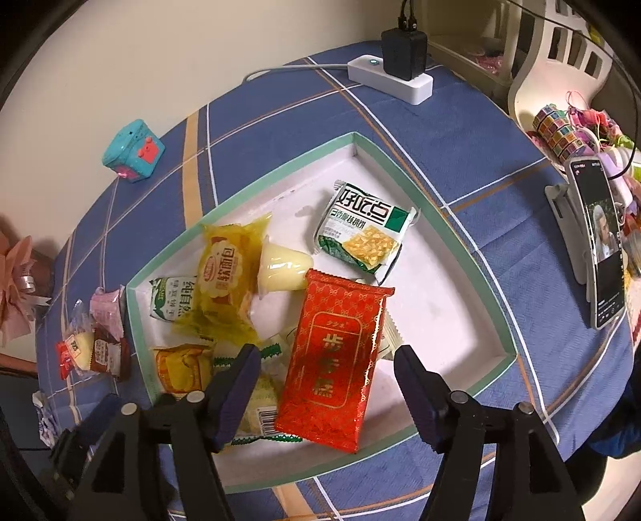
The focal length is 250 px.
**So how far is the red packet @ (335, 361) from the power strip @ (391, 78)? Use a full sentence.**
Going straight from the red packet @ (335, 361) to the power strip @ (391, 78) covers 0.313 m.

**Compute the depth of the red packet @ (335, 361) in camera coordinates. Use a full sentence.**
The distance from the camera to the red packet @ (335, 361) is 0.145 m.

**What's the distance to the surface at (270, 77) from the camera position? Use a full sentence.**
The surface at (270, 77) has a depth from the camera of 0.304 m.

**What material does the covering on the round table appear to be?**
Woven fabric

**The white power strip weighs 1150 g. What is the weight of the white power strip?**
1150 g

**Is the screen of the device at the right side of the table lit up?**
Yes, its screen is lit up.

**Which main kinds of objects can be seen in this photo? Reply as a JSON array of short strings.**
["snack packets", "tray", "tablecloth", "table", "smartphone", "phone stand", "power strip", "black plug adapter", "chair", "small teal container", "black gripper jaws"]

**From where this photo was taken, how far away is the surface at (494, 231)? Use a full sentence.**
The depth of the surface at (494, 231) is 0.174 m.

